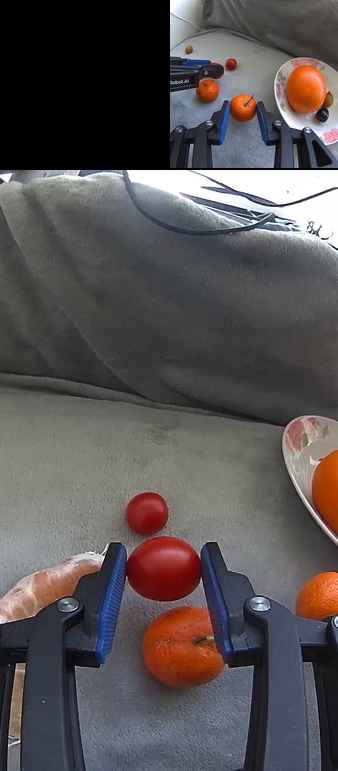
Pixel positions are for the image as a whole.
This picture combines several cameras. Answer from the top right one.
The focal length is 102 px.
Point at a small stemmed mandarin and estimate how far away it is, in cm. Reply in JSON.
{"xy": [243, 107], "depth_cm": 11.4}
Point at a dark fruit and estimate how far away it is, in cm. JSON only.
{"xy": [322, 114], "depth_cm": 11.4}
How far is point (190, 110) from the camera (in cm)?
15.8
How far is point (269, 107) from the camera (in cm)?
15.8
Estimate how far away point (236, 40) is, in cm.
30.5
